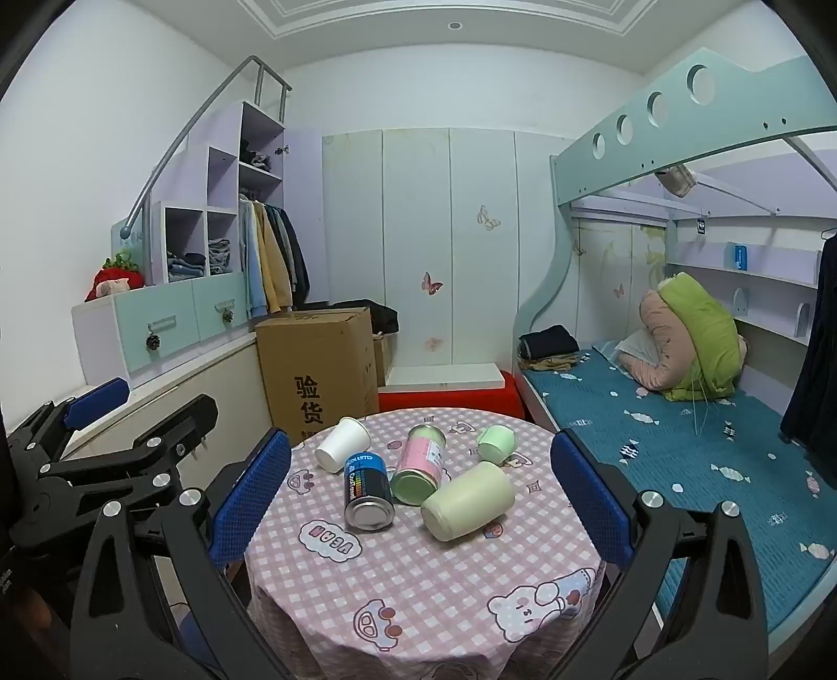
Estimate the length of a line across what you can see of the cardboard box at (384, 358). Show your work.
Actual size ~ 28.3 cm
Edge pixels: (384, 333), (384, 385)
Apparent size = 385 - 333 = 52 px
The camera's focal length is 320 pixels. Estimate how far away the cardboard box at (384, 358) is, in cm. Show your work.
Distance = focal length * actual size / apparent size = 320 * 28.3 / 52 = 174.2 cm
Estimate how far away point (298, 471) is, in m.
0.513
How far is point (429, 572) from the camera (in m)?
0.307
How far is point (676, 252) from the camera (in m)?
1.612
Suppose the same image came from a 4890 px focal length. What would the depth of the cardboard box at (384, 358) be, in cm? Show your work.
Distance = focal length * actual size / apparent size = 4890 * 28.3 / 52 = 2661.3 cm
